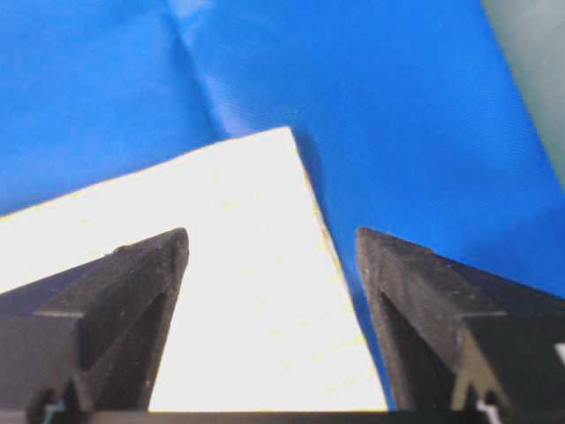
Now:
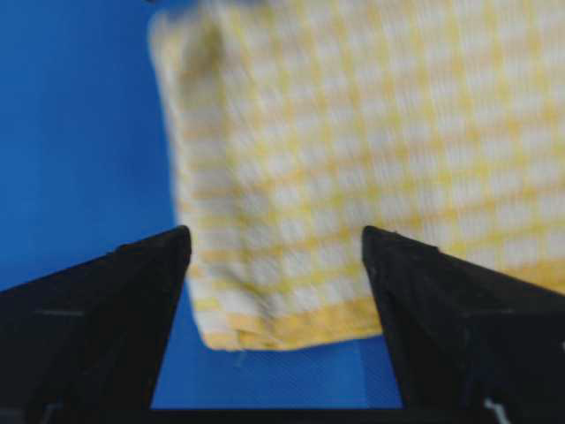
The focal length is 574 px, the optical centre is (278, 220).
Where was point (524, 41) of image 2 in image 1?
out of view
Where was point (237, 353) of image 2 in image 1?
out of view
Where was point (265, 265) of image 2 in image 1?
out of view
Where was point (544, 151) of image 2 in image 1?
out of view
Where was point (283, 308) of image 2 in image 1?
out of view
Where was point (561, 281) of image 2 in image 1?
out of view
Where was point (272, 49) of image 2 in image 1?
out of view
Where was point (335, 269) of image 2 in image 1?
out of view
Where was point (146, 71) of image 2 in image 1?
out of view
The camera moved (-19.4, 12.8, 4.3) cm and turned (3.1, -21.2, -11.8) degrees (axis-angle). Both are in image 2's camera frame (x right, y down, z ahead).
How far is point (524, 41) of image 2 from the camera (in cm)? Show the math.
Match in image 1: out of view, so can't triangulate
Depth ≈ 20.7 cm
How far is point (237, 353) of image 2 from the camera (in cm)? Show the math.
Match in image 1: out of view, so can't triangulate
Depth ≈ 22.6 cm
